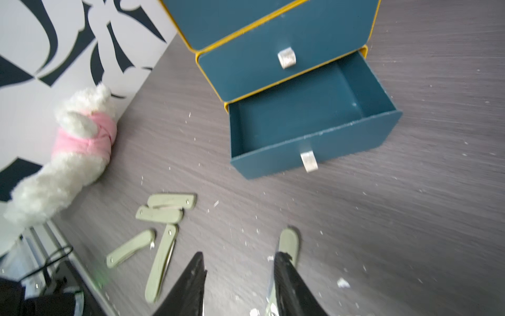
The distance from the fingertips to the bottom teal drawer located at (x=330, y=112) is 246 millimetres.
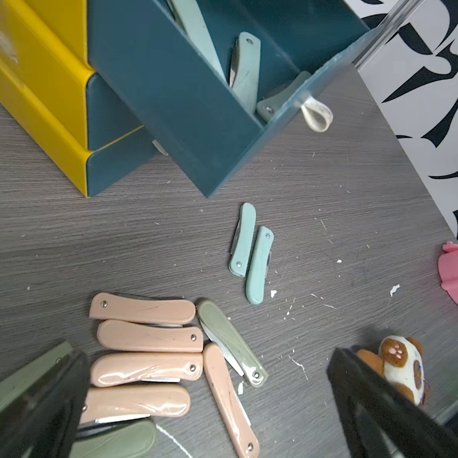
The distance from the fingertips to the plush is 330 millimetres.
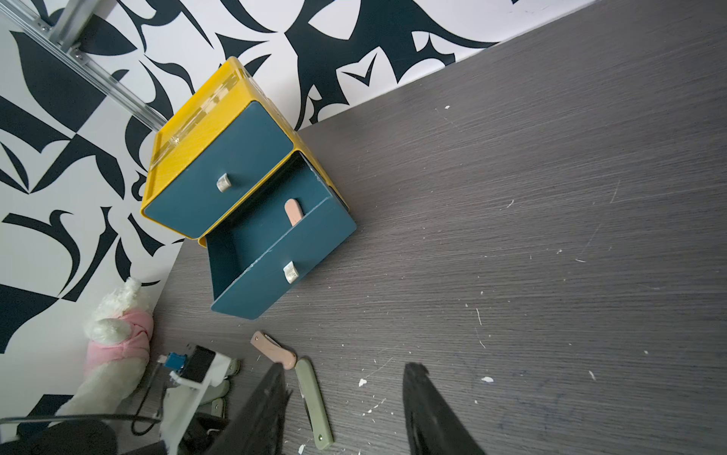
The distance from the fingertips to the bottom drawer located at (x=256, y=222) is 346 millimetres.
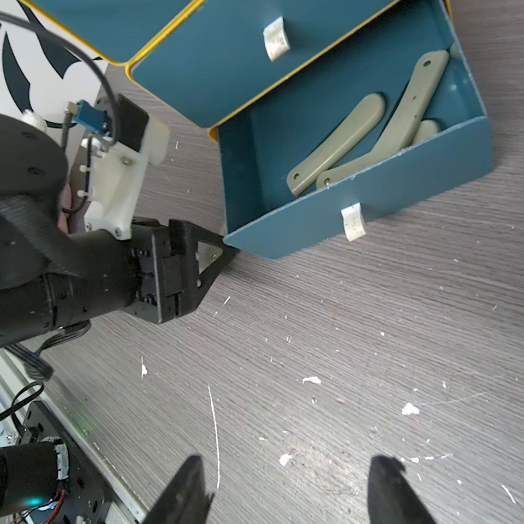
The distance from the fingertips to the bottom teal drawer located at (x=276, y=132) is 306 millimetres.
